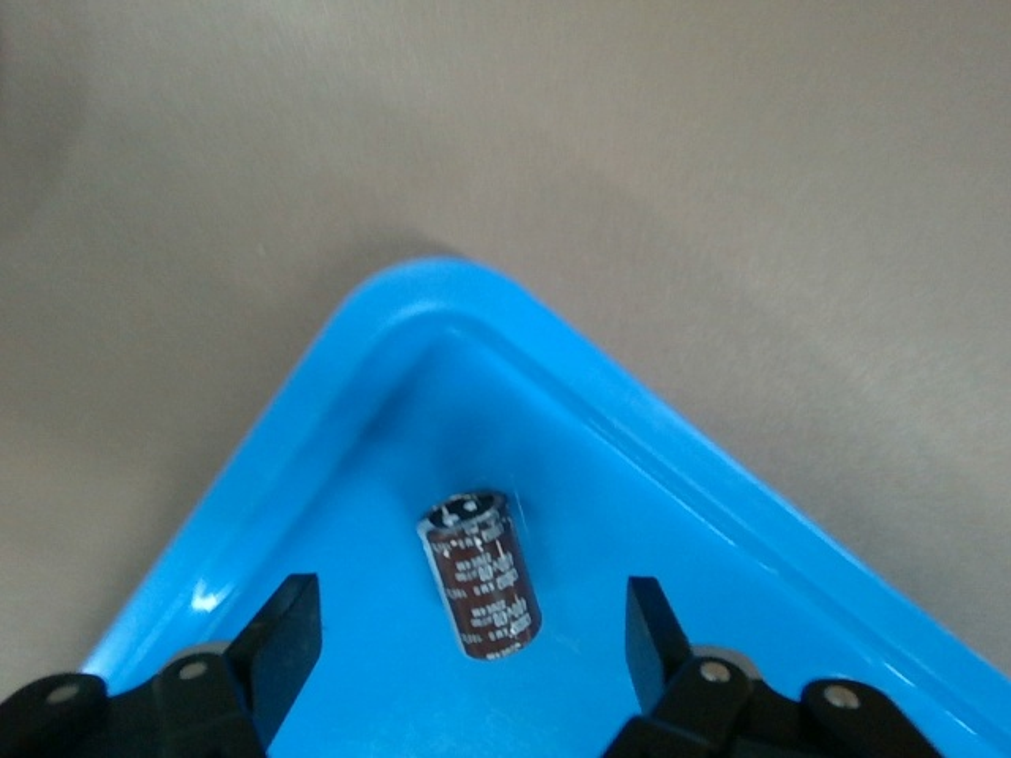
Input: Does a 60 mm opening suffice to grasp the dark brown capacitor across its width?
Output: Yes.
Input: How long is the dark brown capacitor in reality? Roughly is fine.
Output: That's around 53 mm.
